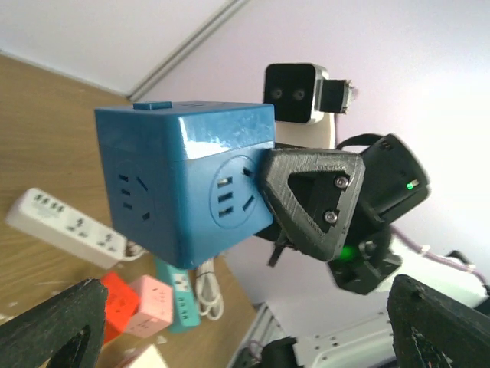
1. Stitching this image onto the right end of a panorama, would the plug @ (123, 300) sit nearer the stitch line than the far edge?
yes
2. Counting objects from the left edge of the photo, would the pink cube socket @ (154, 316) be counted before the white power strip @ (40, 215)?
no
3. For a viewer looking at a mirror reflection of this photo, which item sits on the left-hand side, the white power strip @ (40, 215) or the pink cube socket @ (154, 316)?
the pink cube socket
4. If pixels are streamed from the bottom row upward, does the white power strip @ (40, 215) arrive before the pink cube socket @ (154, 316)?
no
